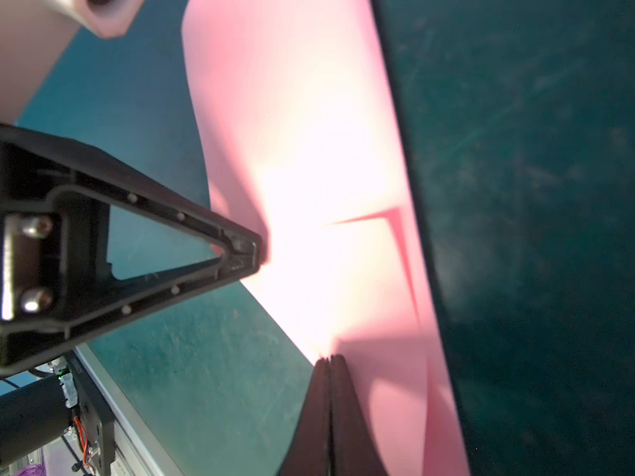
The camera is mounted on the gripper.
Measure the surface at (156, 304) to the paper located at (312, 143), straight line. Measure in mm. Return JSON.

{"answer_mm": 78}

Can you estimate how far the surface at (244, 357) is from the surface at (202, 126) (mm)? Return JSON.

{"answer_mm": 108}

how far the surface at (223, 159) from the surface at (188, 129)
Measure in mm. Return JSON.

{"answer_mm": 33}

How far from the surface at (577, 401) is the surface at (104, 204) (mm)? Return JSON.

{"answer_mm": 151}

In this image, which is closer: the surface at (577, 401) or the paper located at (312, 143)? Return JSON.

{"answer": "surface at (577, 401)"}

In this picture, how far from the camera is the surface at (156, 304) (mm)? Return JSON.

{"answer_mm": 100}

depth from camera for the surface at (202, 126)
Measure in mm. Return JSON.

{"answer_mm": 131}

